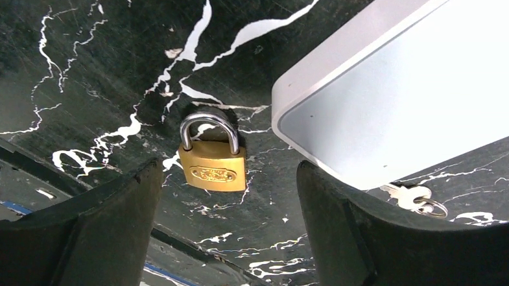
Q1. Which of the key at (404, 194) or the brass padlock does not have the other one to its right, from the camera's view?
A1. the key

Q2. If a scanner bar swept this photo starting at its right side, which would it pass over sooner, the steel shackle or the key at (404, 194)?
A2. the key

